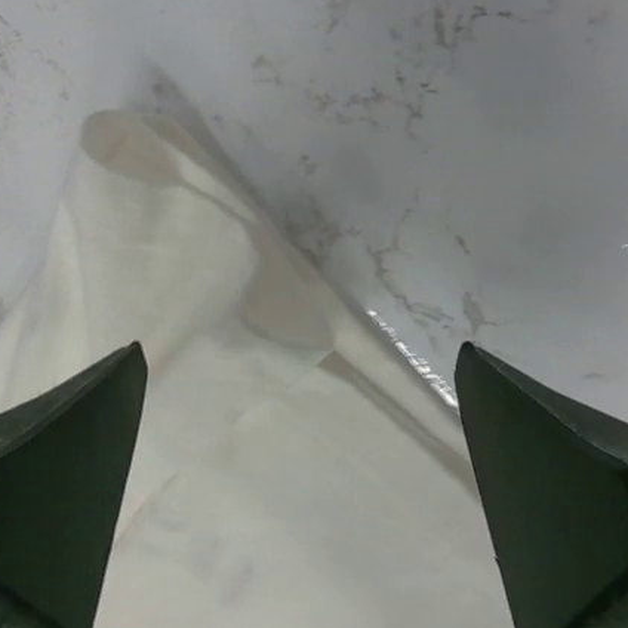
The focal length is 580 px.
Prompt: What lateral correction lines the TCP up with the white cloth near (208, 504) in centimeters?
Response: left: 3.9 centimetres

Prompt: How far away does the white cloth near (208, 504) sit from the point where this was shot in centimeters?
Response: 24.1 centimetres

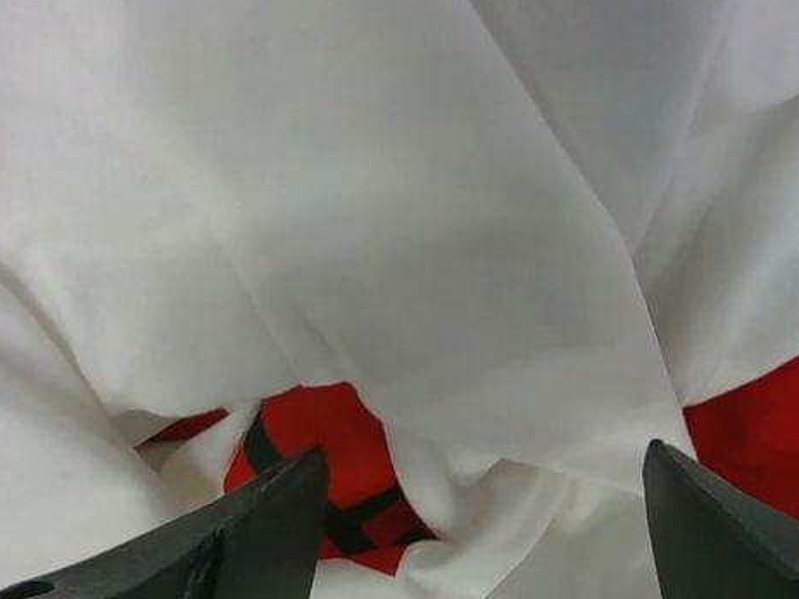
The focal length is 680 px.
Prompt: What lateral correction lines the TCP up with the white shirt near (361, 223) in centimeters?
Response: left: 2.5 centimetres

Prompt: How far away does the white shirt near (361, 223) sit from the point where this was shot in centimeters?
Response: 14.1 centimetres

